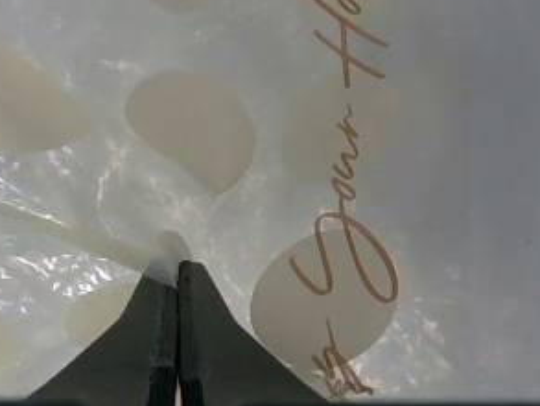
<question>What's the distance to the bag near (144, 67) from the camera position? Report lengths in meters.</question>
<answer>0.166 metres</answer>
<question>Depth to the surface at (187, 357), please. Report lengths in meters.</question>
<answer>0.095 metres</answer>
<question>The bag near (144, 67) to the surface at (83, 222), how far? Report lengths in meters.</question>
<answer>0.039 metres</answer>
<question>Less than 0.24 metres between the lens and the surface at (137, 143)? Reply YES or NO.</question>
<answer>YES</answer>
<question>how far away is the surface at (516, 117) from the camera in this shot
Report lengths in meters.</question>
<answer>0.175 metres</answer>
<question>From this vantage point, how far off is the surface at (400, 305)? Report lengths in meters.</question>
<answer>0.177 metres</answer>
